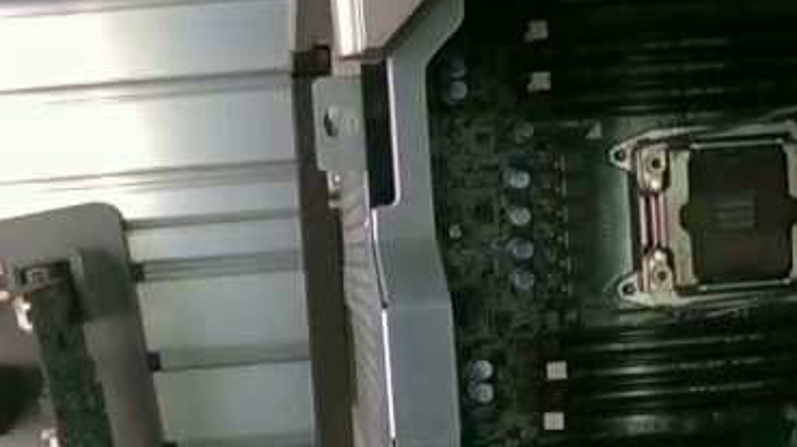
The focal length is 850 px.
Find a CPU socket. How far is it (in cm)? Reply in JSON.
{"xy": [733, 212], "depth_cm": 35.1}
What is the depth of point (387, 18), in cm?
20.6
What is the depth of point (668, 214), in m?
0.350
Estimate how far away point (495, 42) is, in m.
0.350
